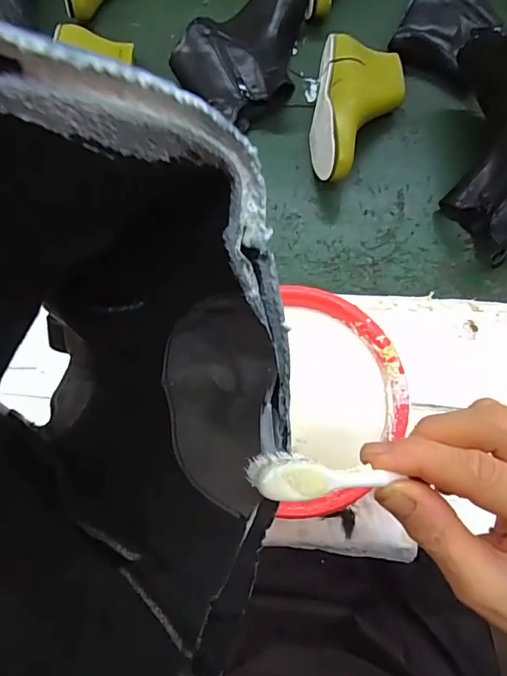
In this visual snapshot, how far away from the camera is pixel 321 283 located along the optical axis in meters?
0.54

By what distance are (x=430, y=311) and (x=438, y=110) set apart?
12.76 inches

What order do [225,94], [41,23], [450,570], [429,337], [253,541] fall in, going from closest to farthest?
1. [253,541]
2. [450,570]
3. [429,337]
4. [225,94]
5. [41,23]

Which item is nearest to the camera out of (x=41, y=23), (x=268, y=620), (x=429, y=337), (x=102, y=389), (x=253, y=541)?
(x=253, y=541)

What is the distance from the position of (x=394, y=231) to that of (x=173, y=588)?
0.51m

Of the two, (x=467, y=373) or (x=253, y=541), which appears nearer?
(x=253, y=541)

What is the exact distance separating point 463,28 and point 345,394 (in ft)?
1.81

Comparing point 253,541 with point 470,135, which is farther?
point 470,135

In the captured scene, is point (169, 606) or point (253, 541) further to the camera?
point (253, 541)

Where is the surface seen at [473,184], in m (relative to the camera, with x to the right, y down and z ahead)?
(0.252, -0.177, 0.528)

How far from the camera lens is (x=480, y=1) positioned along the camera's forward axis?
63.4cm

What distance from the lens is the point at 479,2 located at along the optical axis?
0.64 meters

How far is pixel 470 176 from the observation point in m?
0.54

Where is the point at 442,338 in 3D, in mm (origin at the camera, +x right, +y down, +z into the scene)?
(196, 0, 478)

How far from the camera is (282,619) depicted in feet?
1.42

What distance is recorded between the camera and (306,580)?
0.49 metres

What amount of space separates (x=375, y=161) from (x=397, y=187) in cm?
4.7

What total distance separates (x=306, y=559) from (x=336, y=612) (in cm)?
6.6

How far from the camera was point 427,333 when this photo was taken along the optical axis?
48.0cm

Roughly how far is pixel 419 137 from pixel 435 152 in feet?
0.10

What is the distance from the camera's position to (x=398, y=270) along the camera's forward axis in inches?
21.36

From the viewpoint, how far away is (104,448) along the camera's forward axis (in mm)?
204

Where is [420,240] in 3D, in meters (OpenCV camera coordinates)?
(0.202, -0.118, 0.558)
